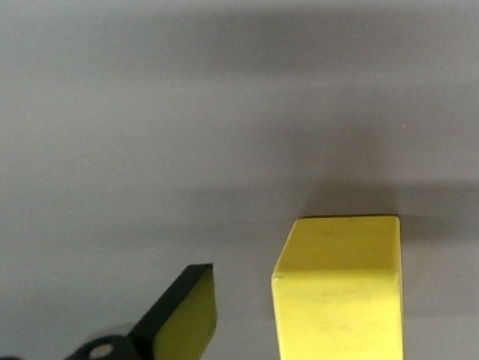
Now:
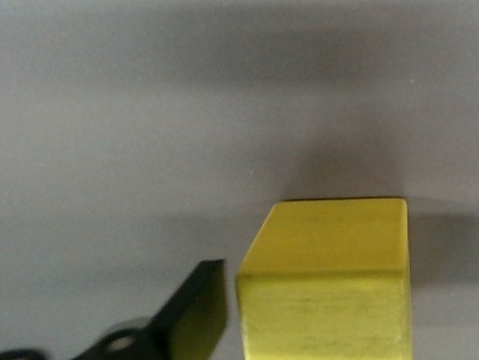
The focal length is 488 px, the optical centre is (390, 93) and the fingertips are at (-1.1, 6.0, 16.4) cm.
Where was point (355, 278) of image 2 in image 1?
[361, 277]
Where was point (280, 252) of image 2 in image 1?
[304, 257]
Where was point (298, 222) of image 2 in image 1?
[317, 234]
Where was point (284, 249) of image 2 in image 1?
[306, 256]
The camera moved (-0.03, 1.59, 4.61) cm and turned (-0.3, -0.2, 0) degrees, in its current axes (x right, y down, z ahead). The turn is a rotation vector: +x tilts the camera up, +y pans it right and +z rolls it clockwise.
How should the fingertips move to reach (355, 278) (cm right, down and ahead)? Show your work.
In image 1: (361, 277)
Lens distortion: small
With the camera's turn undone = (361, 277) rotated by (0.3, 0.2, 0) degrees = (363, 274)
Parallax in x = 363 - 355 = 8 px, too small to triangulate
Depth by eye ~ 13.5 cm
Right of the camera = (x - centre x) * depth / focal length = (355 - 390) * 13.5 / 488 = -1.0 cm
Down from the camera = (y - centre y) * depth / focal length = (278 - 93) * 13.5 / 488 = 5.1 cm
Offset = (right, down, depth) - fingertips = (-1.0, 5.1, 13.5) - (-1.1, 6.0, 16.4) = (0.1, -0.9, -2.9) cm
Between the fingers? maybe
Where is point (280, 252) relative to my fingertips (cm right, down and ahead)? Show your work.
In image 1: (304, 257)
Lens distortion: small
With the camera's turn undone = (304, 257) rotated by (0.3, 0.2, 0) degrees = (306, 254)
Parallax in x = 306 - 280 = 26 px
Pixels from centre = 306 - 390 = -84 px
Depth = (focal length * move right - pixels from centre * move ahead) / parallax = (488 * (-0.03) - (-84) * 4.61) / 26 = (-14.64 - (-387.24)) / 26 = 372.6 / 26 = 14.3 cm
Right of the camera = (x - centre x) * depth / focal length = (280 - 390) * 14.3 / 488 = -3.2 cm
Down from the camera = (y - centre y) * depth / focal length = (252 - 93) * 14.3 / 488 = 4.7 cm
Offset = (right, down, depth) - fingertips = (-3.2, 4.7, 14.3) - (-1.1, 6.0, 16.4) = (-2.1, -1.3, -2.1) cm
Between the fingers? maybe
